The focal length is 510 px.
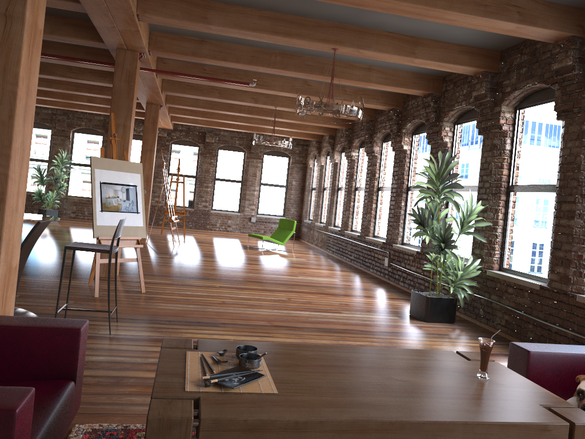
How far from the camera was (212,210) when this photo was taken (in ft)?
53.6

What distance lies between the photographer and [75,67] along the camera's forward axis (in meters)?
9.45

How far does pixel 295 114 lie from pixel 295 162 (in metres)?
4.97

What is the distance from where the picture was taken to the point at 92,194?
5786 millimetres

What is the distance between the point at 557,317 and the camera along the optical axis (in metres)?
4.93

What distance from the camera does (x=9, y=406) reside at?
152 cm

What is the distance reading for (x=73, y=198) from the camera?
50.5 ft

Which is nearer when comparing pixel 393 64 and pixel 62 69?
pixel 393 64

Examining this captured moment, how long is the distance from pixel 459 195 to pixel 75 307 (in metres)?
4.41

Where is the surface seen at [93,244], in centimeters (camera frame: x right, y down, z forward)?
(-180, 44, 460)

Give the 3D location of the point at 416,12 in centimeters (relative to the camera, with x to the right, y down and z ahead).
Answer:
(114, -169, 464)

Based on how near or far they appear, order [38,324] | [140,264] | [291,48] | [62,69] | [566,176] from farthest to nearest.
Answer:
[62,69]
[291,48]
[140,264]
[566,176]
[38,324]

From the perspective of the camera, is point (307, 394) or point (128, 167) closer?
point (307, 394)

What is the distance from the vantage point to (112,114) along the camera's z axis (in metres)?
6.22

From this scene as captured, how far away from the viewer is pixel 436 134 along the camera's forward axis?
7755 millimetres

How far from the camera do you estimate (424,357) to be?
8.65 ft

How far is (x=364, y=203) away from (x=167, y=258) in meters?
4.23

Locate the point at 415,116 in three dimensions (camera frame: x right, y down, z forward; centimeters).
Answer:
(208, -134, 856)

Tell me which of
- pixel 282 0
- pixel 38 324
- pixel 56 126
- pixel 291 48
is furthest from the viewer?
pixel 56 126

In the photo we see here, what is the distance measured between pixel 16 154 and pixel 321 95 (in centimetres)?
362

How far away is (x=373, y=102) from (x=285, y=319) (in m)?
4.92

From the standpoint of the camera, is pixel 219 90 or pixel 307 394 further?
pixel 219 90

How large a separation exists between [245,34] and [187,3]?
70cm
